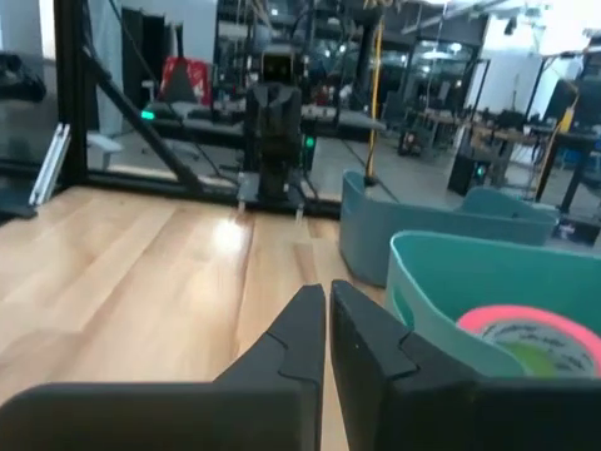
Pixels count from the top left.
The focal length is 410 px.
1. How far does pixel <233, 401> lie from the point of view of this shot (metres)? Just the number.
0.03
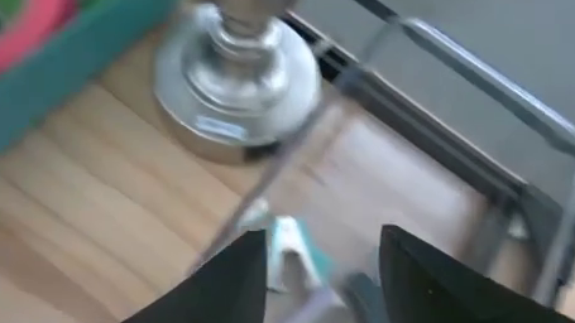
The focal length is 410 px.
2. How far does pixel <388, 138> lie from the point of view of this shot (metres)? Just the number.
0.35
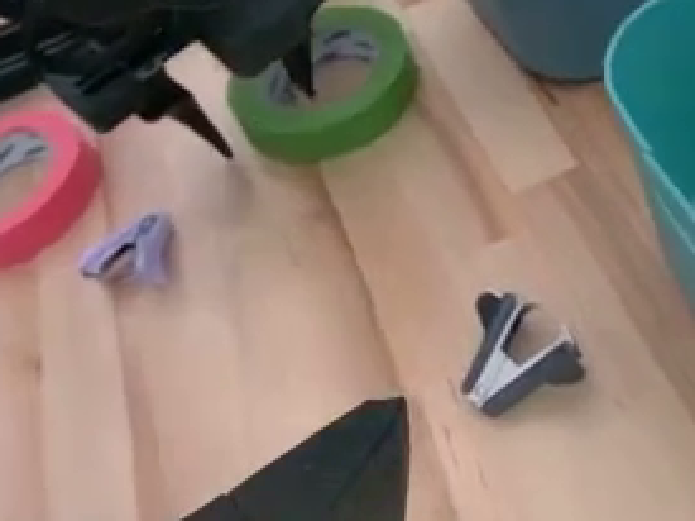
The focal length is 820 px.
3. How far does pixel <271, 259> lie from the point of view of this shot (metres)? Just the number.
0.48
